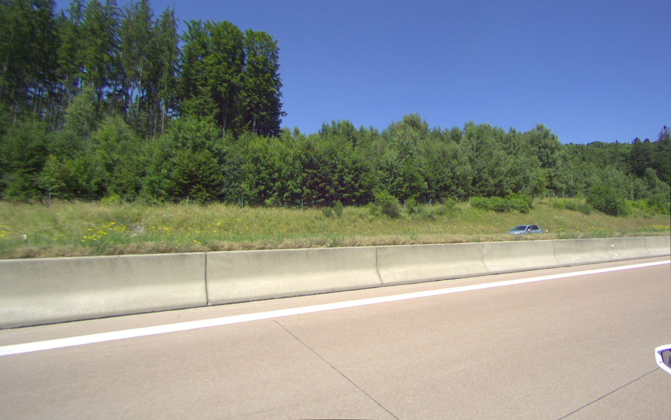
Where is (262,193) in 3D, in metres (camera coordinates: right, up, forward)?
(-8.66, 2.08, 39.29)

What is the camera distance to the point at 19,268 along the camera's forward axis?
4511 mm

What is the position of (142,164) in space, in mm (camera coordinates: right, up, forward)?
(-20734, 4852, 36462)

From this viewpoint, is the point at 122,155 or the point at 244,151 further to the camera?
the point at 244,151

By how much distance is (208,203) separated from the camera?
31.6m

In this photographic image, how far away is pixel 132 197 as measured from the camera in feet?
118

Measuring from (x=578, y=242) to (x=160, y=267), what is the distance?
1291 cm

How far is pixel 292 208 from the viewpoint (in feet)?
122

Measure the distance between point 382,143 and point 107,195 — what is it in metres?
37.2

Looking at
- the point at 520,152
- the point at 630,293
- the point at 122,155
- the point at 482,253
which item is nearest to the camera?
the point at 630,293

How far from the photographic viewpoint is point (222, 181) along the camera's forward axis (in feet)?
128

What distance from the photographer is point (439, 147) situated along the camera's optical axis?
5824 cm

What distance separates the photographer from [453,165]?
57895 millimetres

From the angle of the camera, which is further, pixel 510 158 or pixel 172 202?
pixel 510 158

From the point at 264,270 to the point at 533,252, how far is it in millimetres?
8551

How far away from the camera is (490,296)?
6379 mm

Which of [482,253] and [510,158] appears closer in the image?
[482,253]

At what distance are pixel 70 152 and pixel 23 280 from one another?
116ft

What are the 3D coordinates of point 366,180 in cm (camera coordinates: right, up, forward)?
(371, 405, 4580)

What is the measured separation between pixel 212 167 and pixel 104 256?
3313cm

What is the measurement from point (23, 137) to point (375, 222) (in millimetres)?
33337

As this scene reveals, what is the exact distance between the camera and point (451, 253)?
28.5 ft

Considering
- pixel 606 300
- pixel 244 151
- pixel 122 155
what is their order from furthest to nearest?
pixel 244 151, pixel 122 155, pixel 606 300
